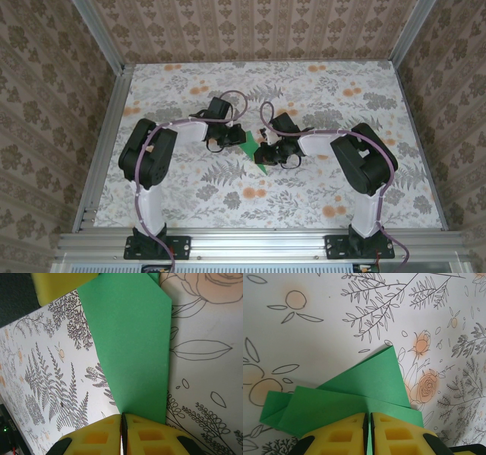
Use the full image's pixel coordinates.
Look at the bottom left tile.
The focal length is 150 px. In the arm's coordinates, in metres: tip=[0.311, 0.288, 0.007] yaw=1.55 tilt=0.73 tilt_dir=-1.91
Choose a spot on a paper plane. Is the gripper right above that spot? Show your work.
Paper plane: pixel (133, 341)
Spot straight below the gripper: (125, 419)
Error right in the picture ≈ 0.008 m
Error up in the picture ≈ 0.050 m
Picture right, in the arm's axes = (cos(yaw), sin(yaw)) = (cos(1.55), sin(1.55)) = (0.021, 1.000)
Picture up, in the arm's axes = (-sin(yaw), cos(yaw)) = (-1.000, 0.021)
Move = error right × picture right + error up × picture up = 0.008 × (0.021, 1.000) + 0.050 × (-1.000, 0.021) = (-0.050, 0.009) m
Target = tip + move = (0.311, 0.288) + (-0.050, 0.009) = (0.261, 0.297) m
Length of the move = √((-0.050)² + 0.009²) = 0.051 m
Lined up (within 0.02 m)? 0.051 ≥ 0.02, so no
